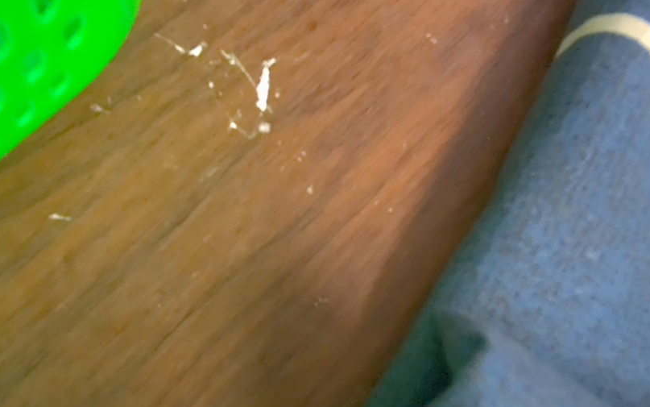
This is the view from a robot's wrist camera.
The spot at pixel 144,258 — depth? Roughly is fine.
Roughly 0.10 m
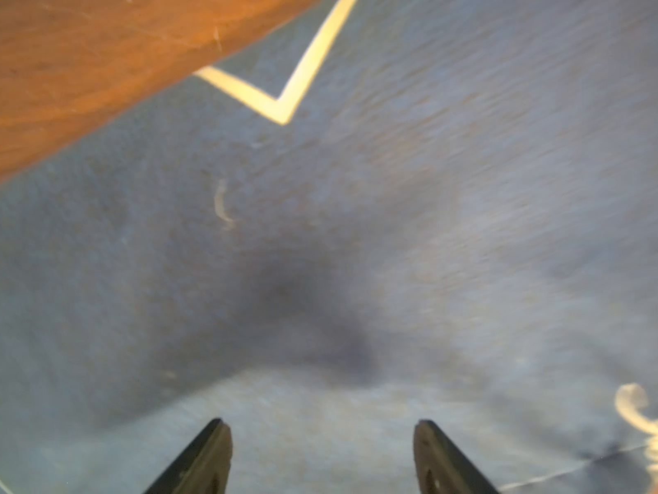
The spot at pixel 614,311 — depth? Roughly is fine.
Roughly 0.12 m
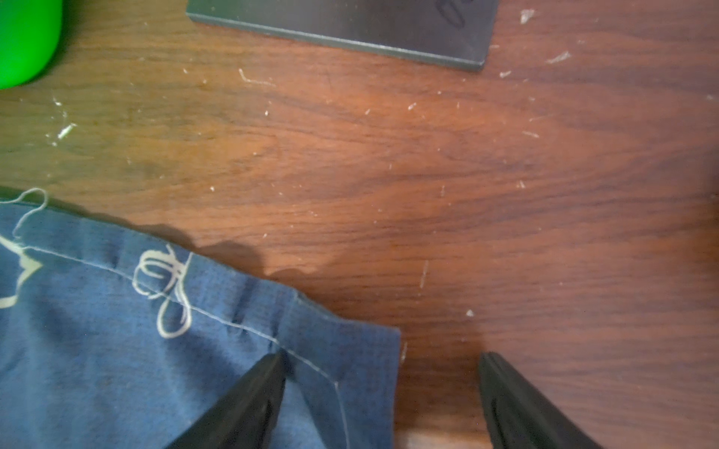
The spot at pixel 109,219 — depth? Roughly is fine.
Roughly 0.12 m
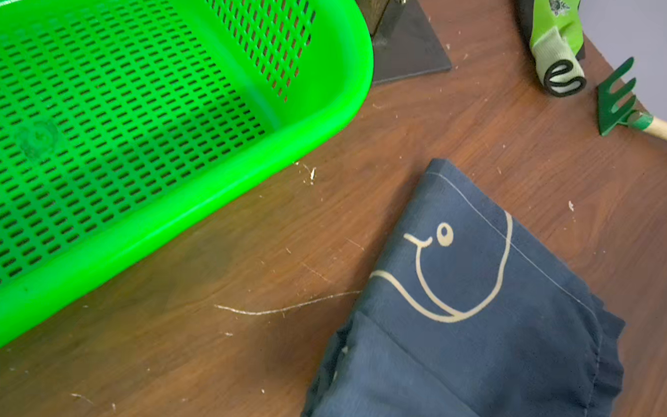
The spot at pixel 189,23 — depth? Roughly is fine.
Roughly 0.30 m
